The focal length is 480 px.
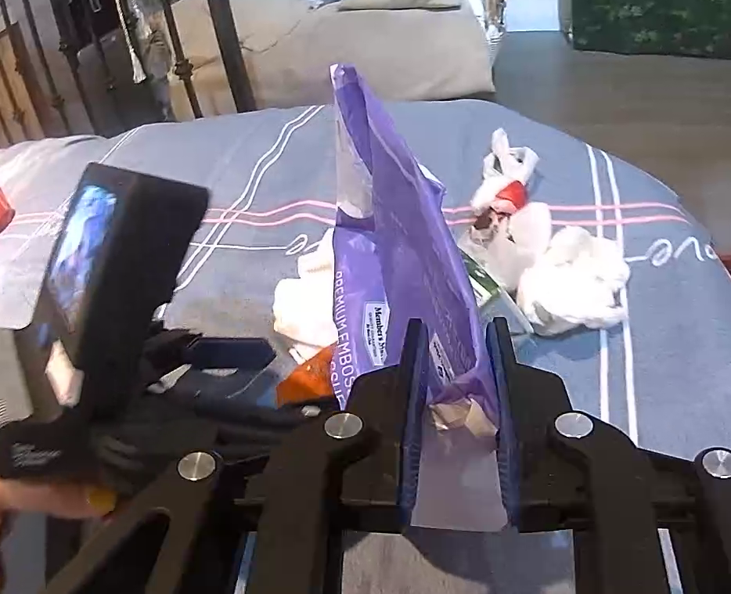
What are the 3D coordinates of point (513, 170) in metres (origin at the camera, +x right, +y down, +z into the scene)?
(0.099, -0.085, 0.306)

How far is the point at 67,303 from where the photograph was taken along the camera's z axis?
130 mm

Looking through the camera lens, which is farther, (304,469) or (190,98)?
(190,98)

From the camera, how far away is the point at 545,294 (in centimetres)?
22.1

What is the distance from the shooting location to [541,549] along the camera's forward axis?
0.522 feet

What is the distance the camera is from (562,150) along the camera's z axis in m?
0.34

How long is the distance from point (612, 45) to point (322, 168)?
1.85 metres

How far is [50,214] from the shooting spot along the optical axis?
499 mm

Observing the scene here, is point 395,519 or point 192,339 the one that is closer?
point 395,519

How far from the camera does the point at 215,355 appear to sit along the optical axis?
25.5 centimetres

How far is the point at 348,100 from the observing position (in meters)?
0.14

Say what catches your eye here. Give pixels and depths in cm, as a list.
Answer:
- purple plastic bag [403, 250]: 13.6 cm

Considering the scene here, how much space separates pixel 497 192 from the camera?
274 mm

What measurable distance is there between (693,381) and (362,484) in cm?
19.3

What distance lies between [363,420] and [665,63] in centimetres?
206.4

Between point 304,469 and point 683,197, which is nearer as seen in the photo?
point 304,469

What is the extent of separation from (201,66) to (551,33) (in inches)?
63.57

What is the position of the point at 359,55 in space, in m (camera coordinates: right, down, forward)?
(-0.034, -0.633, 1.169)
